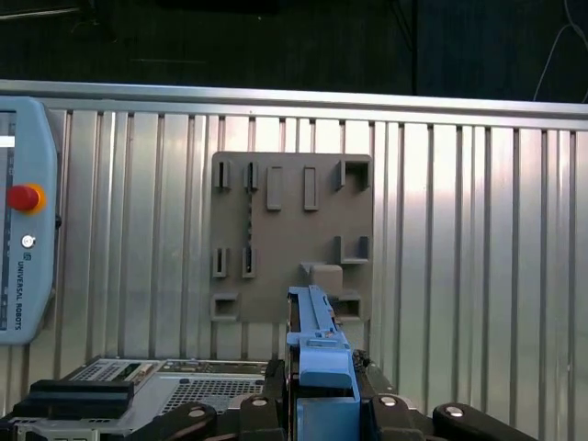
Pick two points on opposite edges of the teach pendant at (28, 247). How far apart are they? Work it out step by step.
Physical span ≈ 28.7 cm
Edge pixels: (28, 97), (28, 342)
Span in pixels = 342 - 97 = 245 px
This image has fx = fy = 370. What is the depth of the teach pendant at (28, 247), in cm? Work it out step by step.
Distance from the camera = focal length * physical span / span in pixels = 370 * 28.7 / 245 = 43.3 cm
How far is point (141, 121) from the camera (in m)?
0.47
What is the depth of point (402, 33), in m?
1.21
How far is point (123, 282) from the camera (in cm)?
46.3
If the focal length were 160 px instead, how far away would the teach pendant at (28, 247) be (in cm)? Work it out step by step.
Distance from the camera = focal length * physical span / span in pixels = 160 * 28.7 / 245 = 18.7 cm
